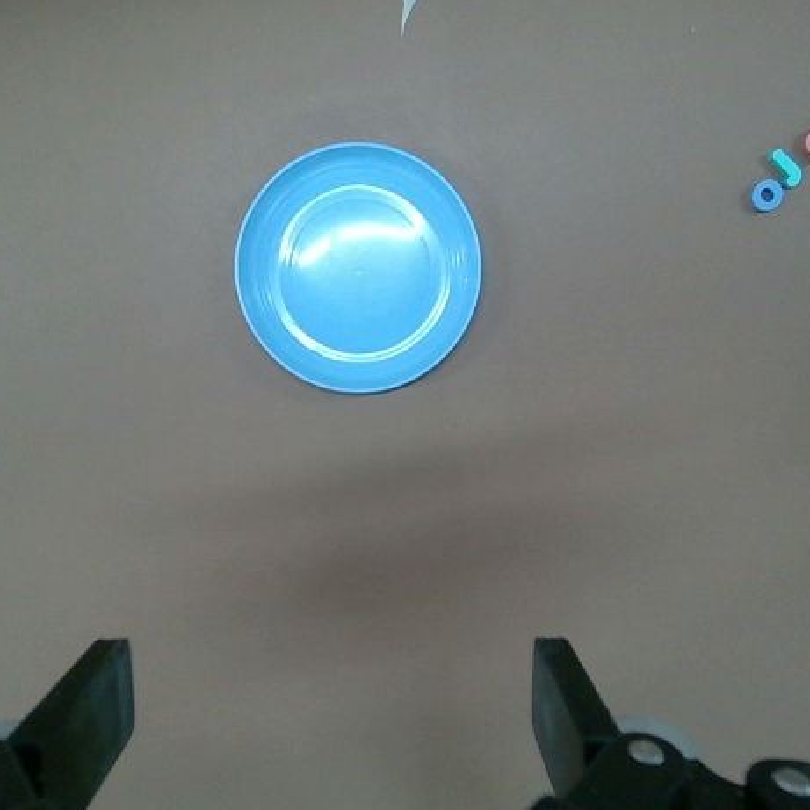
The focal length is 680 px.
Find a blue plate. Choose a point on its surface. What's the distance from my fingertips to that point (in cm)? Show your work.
Where the fingertips would meet: pixel (335, 653), depth ≈ 16.4 cm
Blue plate: pixel (359, 252), depth ≈ 55.9 cm
Ahead = object depth − fingertip depth = 55.9 − 16.4 = 39.5 cm
Right of the fingertips ≈ -0.5 cm
Down from the fingertips ≈ -18.0 cm
Straight-line distance = √(ahead² + right² + down²) = √(39.5² + (-0.5)² + (-18.0)²) = 43.4 cm
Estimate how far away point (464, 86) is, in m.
0.548
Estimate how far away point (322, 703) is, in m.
0.608
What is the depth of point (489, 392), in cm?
57.6
